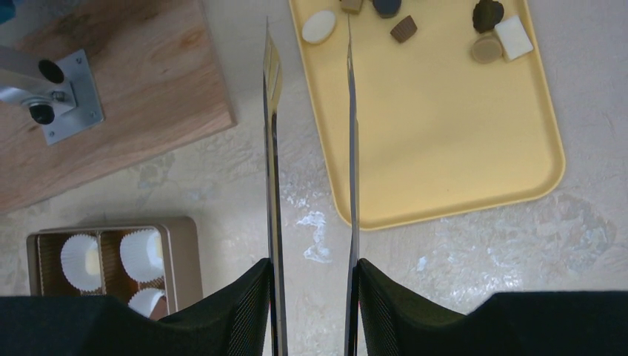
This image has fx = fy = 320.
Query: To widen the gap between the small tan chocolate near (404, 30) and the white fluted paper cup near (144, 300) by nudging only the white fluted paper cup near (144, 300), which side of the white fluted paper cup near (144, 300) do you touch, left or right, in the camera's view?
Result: right
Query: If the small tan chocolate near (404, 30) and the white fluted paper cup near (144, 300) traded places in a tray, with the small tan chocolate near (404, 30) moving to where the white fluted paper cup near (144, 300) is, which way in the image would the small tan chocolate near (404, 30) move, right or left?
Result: left
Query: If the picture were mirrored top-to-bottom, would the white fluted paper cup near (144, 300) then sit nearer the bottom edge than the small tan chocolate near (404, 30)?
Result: no
